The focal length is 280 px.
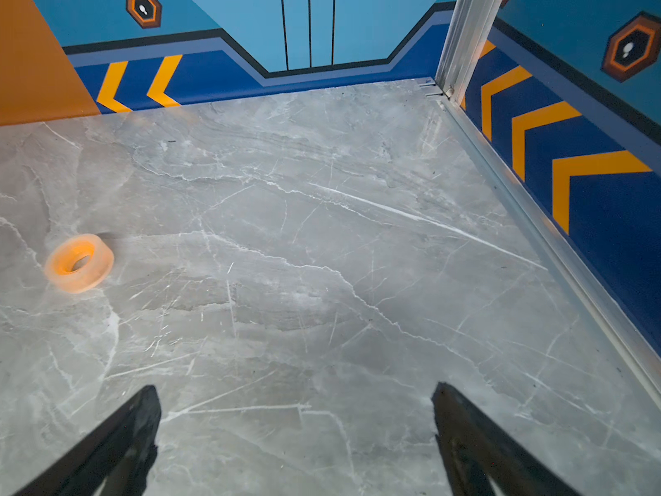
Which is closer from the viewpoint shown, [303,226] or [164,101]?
[303,226]

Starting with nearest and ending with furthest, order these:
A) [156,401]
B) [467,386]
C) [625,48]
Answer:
[156,401], [467,386], [625,48]

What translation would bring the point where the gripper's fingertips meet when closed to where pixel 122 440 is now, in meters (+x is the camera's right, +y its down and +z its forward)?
(-0.043, 0.001, -0.025)

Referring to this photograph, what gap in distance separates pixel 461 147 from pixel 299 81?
273 millimetres

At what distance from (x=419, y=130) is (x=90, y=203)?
0.412 m

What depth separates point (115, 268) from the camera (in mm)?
245

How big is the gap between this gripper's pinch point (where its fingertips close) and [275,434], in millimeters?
115

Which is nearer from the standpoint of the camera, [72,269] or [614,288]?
[72,269]

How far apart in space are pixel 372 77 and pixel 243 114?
0.758 feet

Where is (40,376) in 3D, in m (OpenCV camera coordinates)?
(-0.225, 0.093, 0.191)

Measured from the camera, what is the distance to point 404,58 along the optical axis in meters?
0.466

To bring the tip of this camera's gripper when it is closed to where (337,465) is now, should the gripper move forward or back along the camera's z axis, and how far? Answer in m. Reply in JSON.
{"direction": "forward", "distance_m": 0.084}

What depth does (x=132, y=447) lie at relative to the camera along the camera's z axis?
75 mm

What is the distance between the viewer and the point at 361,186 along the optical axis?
316 mm

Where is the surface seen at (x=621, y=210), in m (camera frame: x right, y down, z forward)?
(0.268, -0.033, 0.294)

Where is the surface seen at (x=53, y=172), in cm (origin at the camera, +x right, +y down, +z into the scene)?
(-35.7, -9.1, 31.5)

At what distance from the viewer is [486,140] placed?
1.445 feet

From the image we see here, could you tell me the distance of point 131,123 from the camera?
377mm

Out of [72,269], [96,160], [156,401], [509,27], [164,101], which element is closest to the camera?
[156,401]

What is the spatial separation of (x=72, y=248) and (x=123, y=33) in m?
0.313

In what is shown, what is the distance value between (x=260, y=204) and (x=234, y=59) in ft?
0.874

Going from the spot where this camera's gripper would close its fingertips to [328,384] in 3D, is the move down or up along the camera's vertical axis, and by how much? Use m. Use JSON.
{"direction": "down", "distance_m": 0.044}

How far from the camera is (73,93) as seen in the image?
39.2 cm

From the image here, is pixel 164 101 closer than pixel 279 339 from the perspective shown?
No

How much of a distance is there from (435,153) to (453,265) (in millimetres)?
149

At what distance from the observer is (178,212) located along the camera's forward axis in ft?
0.940

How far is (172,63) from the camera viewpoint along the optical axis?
395mm
